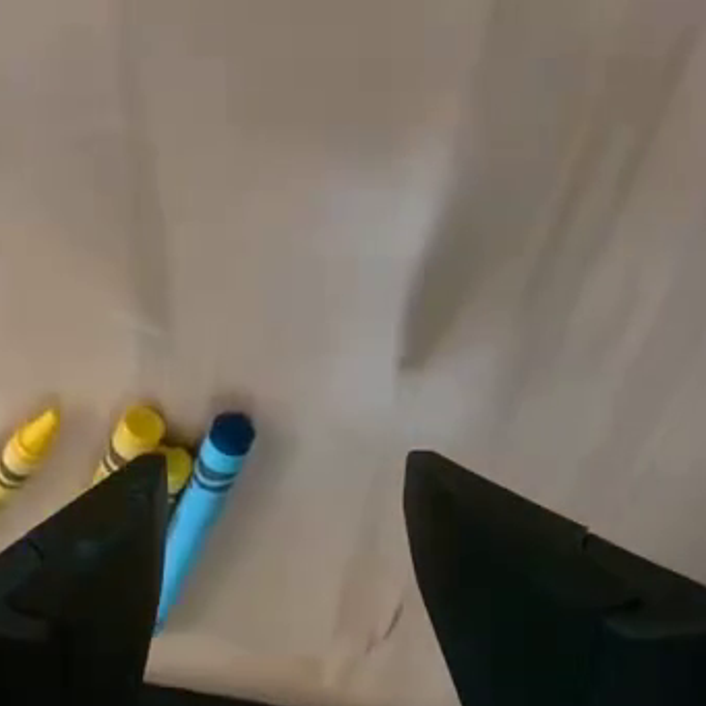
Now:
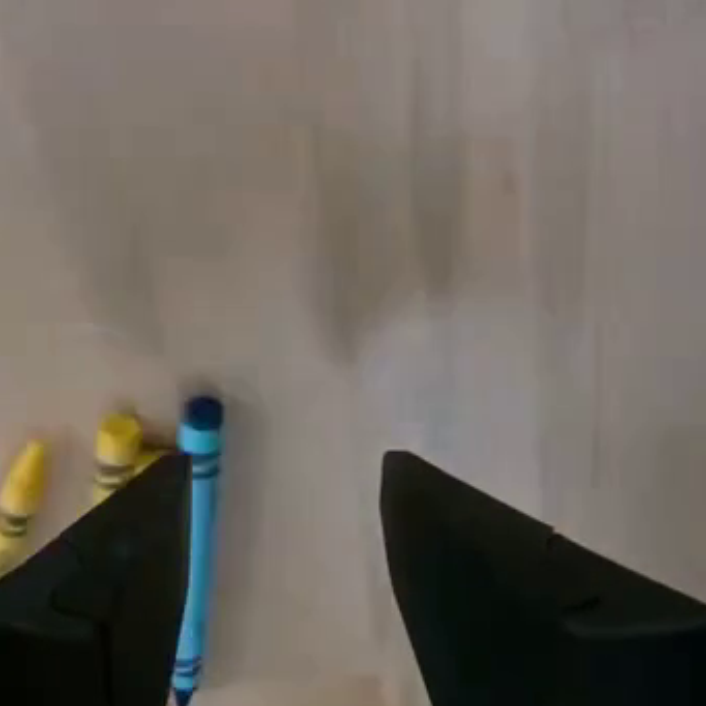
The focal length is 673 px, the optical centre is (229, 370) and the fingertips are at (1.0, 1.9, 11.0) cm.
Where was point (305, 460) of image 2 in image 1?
[323, 488]
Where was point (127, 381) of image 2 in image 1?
[156, 377]
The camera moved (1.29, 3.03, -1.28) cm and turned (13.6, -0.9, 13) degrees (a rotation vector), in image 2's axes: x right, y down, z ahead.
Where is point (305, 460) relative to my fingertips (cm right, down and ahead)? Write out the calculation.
Match in image 1: (323, 488)
Lens distortion: small
With the camera's turn undone = (323, 488) rotated by (-13.6, 0.9, -13) degrees = (386, 634)
Parallax in y = 634 − 460 = 174 px
Pixels from centre = 634 − 370 = 264 px
Depth = (focal length × move down − pixels from centre × move ahead) ÷ parallax = (673 × 3.03 − 264 × (-1.28)) ÷ 174 = (2039.19 − (-337.92)) ÷ 174 = 2377.11 ÷ 174 = 13.7 cm
Right of the camera = (x − centre x) × depth ÷ focal length = (305 − 229) × 13.7 ÷ 673 = 1.5 cm
Down from the camera = (y − centre y) × depth ÷ focal length = (460 − 370) × 13.7 ÷ 673 = 1.8 cm
From the fingertips = (right, down, depth) − fingertips = (1.5, 1.8, 13.7) − (1.0, 1.9, 11.0) = (0.5, -0.1, 2.7) cm
If I closed now, would that point be between the fingertips? no
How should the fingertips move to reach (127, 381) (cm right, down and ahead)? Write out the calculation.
Match in image 1: (156, 377)
Lens distortion: small
With the camera's turn undone = (156, 377) rotated by (-13.6, 0.9, -13) degrees = (186, 555)
Parallax in y = 555 − 381 = 174 px
Pixels from centre = 555 − 370 = 185 px
Depth = (focal length × move down − pixels from centre × move ahead) ÷ parallax = (673 × 3.03 − 185 × (-1.28)) ÷ 174 = (2039.19 − (-236.8)) ÷ 174 = 2275.99 ÷ 174 = 13.1 cm
Right of the camera = (x − centre x) × depth ÷ focal length = (127 − 229) × 13.1 ÷ 673 = -2.0 cm
Down from the camera = (y − centre y) × depth ÷ focal length = (381 − 370) × 13.1 ÷ 673 = 0.2 cm
From the fingertips = (right, down, depth) − fingertips = (-2.0, 0.2, 13.1) − (1.0, 1.9, 11.0) = (-3.0, -1.7, 2.1) cm
If I closed now, would that point be between the fingertips? no
